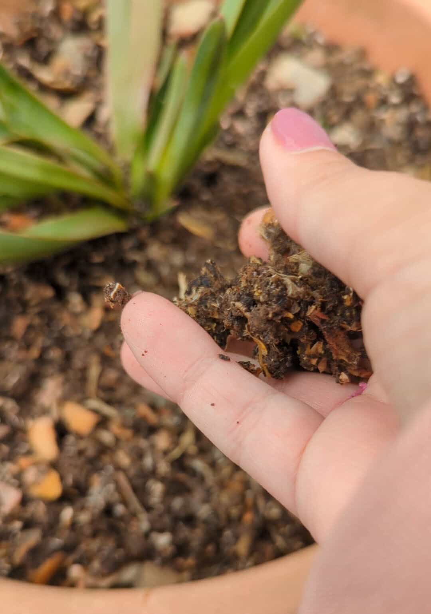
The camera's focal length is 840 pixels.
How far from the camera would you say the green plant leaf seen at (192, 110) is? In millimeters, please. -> 319 mm
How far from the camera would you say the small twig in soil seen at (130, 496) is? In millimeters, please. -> 320 mm
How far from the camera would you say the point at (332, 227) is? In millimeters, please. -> 253 mm
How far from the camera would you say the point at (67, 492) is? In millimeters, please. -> 315 mm
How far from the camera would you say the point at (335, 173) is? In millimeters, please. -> 258 mm
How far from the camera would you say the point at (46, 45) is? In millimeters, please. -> 400 mm
